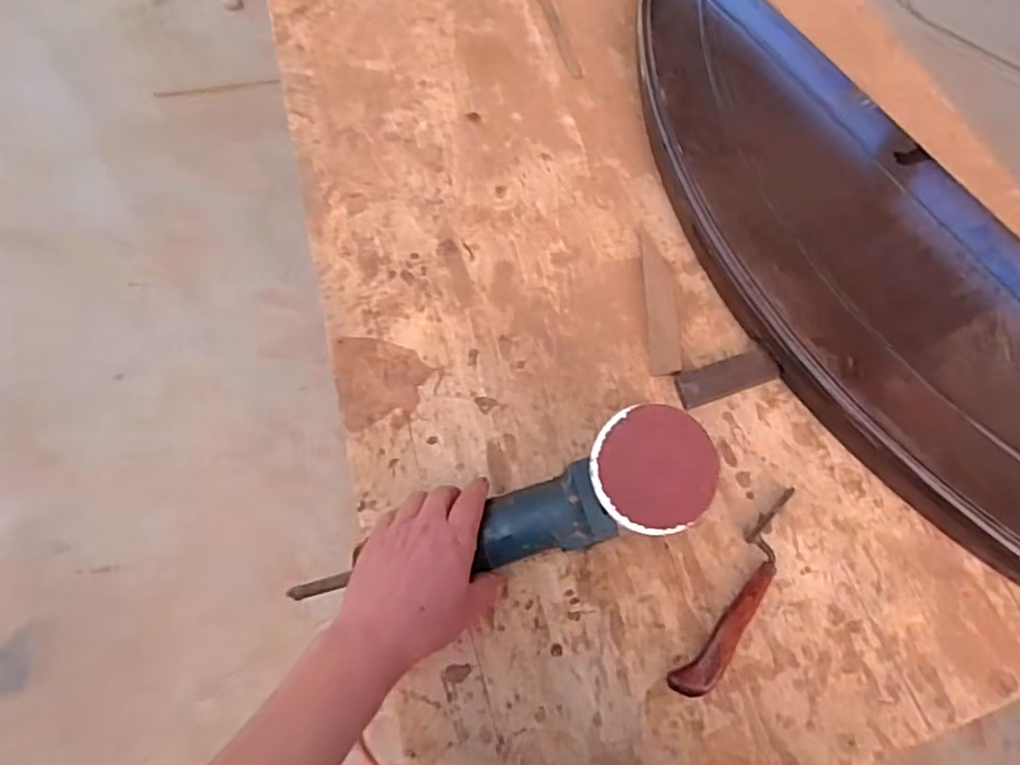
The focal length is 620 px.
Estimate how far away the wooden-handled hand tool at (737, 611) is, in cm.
52.5
